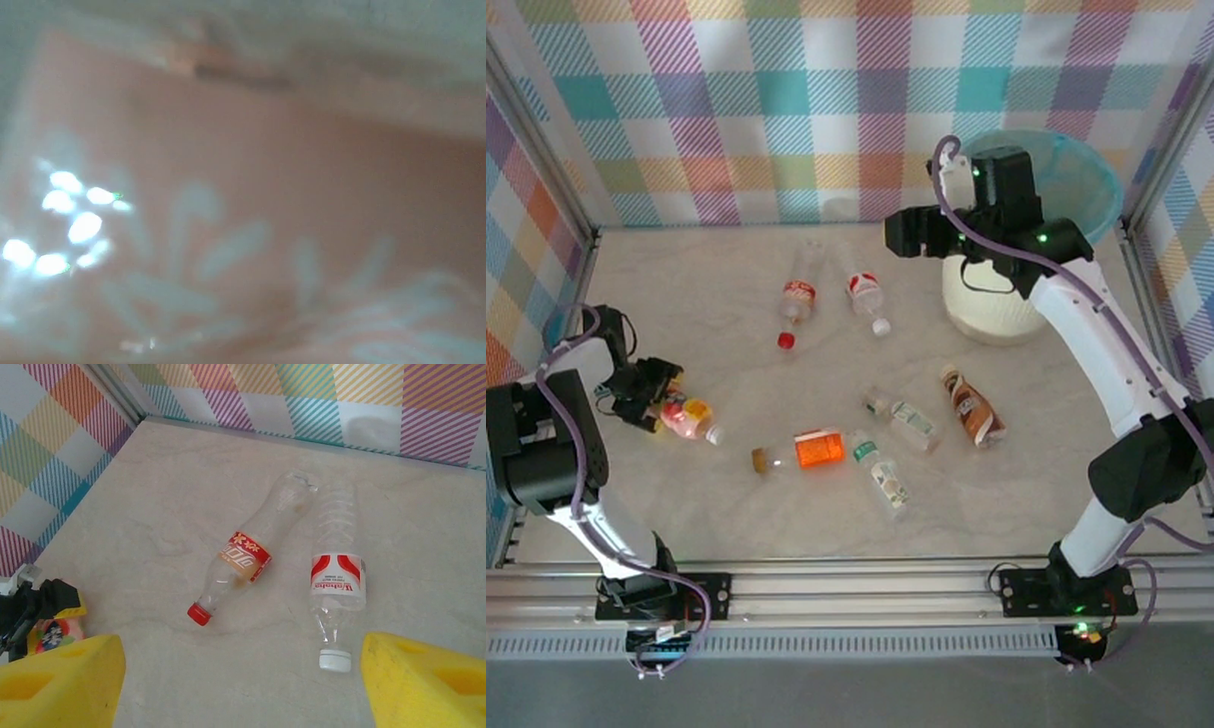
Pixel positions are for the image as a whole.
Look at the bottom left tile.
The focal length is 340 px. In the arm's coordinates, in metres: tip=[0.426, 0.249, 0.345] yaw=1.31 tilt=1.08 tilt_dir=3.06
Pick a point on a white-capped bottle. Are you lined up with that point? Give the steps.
White-capped bottle: pixel (336, 575)
Where the gripper would land, going straight down: (341, 721)
Offset right in the image ≈ 0.023 m
Offset up in the image ≈ 0.135 m
Image right, in the arm's axes = (cos(yaw), sin(yaw)) = (cos(1.31), sin(1.31)) = (0.258, 0.966)
Image up, in the arm's axes = (-sin(yaw), cos(yaw)) = (-0.966, 0.258)
Move = offset right × image right + offset up × image up = 0.023 × (0.258, 0.966) + 0.135 × (-0.966, 0.258) = (-0.124, 0.057) m
Goal = tip + move = (0.426, 0.249) + (-0.124, 0.057) = (0.302, 0.306) m
Distance to move = √((-0.124)² + 0.057²) = 0.136 m
Lined up (within 0.02 m)? 0.136 ≥ 0.02, so no
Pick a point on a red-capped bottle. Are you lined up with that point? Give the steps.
Red-capped bottle: pixel (244, 559)
Where the gripper would land, going straight down: (341, 721)
Offset right in the image ≈ -0.084 m
Offset up in the image ≈ 0.178 m
Image right, in the arm's axes = (cos(yaw), sin(yaw)) = (cos(1.31), sin(1.31)) = (0.258, 0.966)
Image up, in the arm's axes = (-sin(yaw), cos(yaw)) = (-0.966, 0.258)
Move = offset right × image right + offset up × image up = -0.084 × (0.258, 0.966) + 0.178 × (-0.966, 0.258) = (-0.194, -0.035) m
Goal = tip + move = (0.426, 0.249) + (-0.194, -0.035) = (0.232, 0.214) m
Distance to move = √((-0.194)² + (-0.035)²) = 0.197 m
Lined up (within 0.02 m)? 0.197 ≥ 0.02, so no
